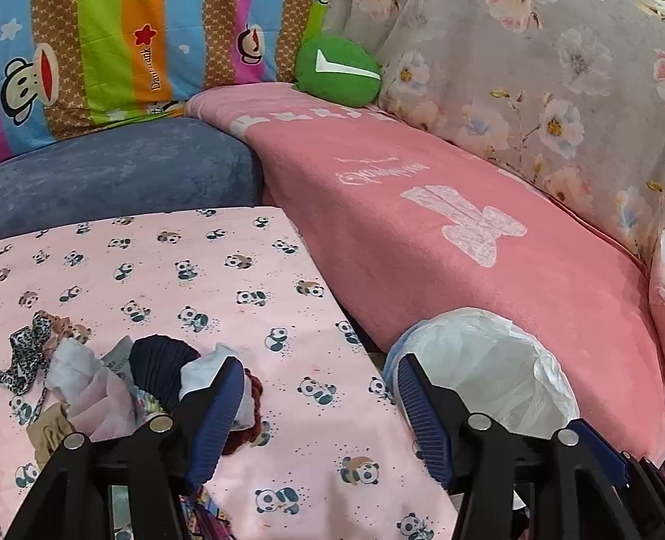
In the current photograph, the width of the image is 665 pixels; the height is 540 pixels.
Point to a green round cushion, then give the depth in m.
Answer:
(336, 71), 1.066 m

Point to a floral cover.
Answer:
(552,43)

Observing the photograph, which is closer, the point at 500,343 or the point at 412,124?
the point at 500,343

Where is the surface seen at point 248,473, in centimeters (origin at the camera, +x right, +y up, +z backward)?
(-6.7, -16.6, -21.7)

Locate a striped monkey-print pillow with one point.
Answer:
[110, 27]

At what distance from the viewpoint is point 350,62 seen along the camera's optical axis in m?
1.07

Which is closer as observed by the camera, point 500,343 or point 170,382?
point 170,382

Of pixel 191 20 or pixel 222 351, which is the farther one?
pixel 191 20

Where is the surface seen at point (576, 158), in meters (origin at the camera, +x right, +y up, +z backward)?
(0.740, 0.340, -0.717)

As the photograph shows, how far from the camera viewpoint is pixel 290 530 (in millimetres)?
187

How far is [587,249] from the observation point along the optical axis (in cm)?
62.8

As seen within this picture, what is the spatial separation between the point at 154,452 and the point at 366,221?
1.674ft

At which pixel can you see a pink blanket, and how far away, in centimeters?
(448,220), 53.4 centimeters

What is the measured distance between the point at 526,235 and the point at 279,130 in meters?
0.61

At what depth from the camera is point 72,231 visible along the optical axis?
0.38 meters

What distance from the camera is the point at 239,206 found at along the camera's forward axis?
31.72 inches

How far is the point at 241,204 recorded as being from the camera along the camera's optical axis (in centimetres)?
80.9

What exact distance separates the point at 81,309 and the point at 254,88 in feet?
3.22

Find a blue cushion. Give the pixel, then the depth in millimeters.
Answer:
[110,173], 546 millimeters

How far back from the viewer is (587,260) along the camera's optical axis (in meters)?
0.58

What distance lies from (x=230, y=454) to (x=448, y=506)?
0.660 feet

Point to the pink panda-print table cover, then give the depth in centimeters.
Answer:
[193, 277], 37.1 centimeters

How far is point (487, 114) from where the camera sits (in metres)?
0.89
